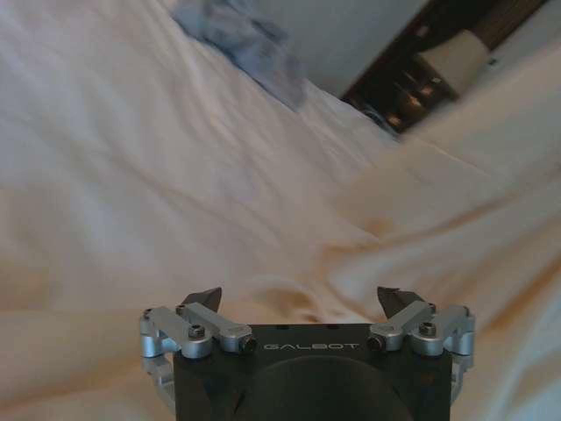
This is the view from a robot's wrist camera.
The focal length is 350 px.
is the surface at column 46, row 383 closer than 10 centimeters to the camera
no
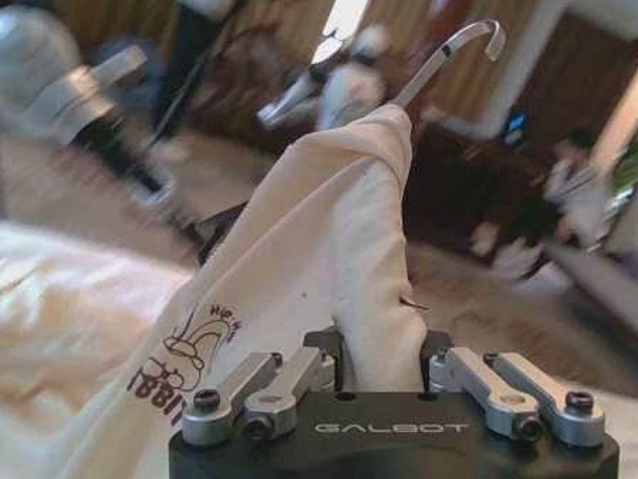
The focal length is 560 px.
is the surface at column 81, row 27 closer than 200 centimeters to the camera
no
